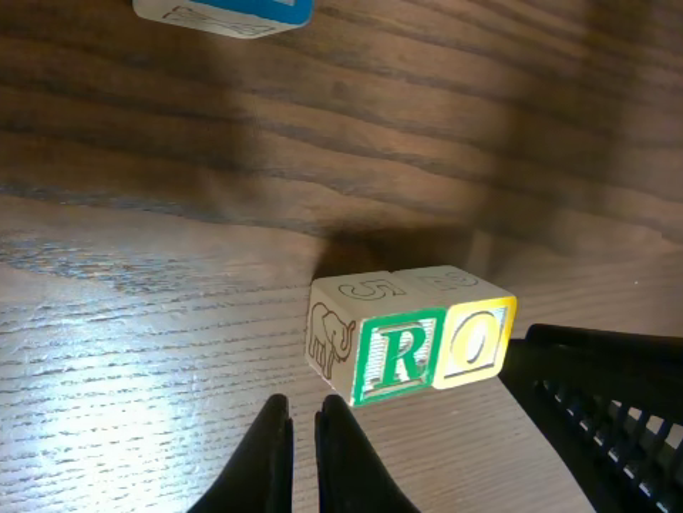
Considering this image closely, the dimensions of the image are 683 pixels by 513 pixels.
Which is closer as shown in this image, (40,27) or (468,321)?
(40,27)

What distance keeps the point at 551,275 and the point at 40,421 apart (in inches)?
7.89

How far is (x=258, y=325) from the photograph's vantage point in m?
0.142

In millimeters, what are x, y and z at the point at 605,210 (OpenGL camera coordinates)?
(118, 21, -217)

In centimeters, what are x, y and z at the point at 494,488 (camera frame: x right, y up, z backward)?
(7.9, -12.1, -24.8)

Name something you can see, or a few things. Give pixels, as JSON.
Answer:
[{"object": "blue cube", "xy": [222, 12]}]

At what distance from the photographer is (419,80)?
144mm

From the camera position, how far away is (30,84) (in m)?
0.093

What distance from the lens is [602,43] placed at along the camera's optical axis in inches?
7.17

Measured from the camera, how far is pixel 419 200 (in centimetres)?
15.9

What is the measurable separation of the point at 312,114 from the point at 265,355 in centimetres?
7.5

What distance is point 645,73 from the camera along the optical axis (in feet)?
0.658

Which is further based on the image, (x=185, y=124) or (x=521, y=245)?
(x=521, y=245)

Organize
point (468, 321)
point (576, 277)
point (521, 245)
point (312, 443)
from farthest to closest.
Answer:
point (576, 277) → point (521, 245) → point (312, 443) → point (468, 321)

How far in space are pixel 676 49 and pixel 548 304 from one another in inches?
4.69

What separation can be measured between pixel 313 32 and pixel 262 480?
4.27 inches

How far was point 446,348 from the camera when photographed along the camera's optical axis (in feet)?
0.469

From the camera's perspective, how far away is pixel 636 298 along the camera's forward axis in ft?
0.845
